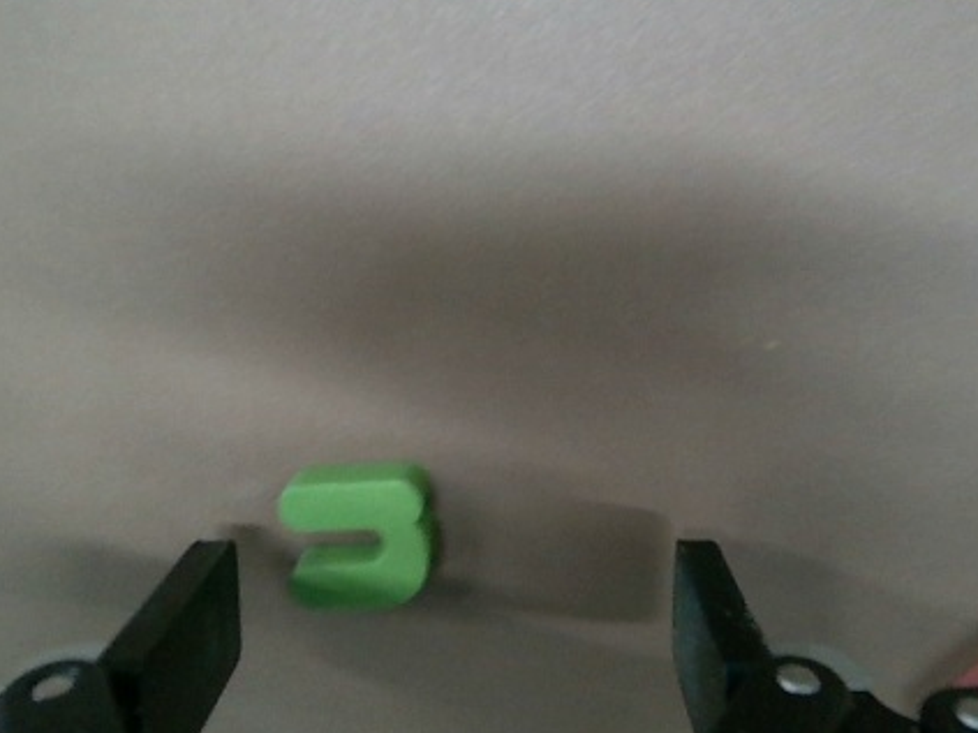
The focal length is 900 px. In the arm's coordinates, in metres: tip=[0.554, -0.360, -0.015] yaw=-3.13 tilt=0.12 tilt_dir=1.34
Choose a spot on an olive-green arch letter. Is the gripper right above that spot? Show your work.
Olive-green arch letter: at (410, 544)
Spot straight below the gripper: (455, 573)
Gap right in the image ≈ -0.006 m
Gap up in the image ≈ 0.013 m
Image right, in the arm's axes = (cos(yaw), sin(yaw)) = (cos(-3.13), sin(-3.13)) = (-1.000, -0.012)
Image up, in the arm's axes = (-sin(yaw), cos(yaw)) = (0.012, -1.000)
Move = gap right · image right + gap up · image up = -0.006 · (-1.000, -0.012) + 0.013 · (0.012, -1.000) = (0.006, -0.013) m
New position = tip + move = (0.554, -0.360) + (0.006, -0.013) = (0.560, -0.373) m
Length of the move = √(0.006² + (-0.013)²) = 0.014 m
Lined up (within 0.02 m)? 0.014 < 0.02, so yes
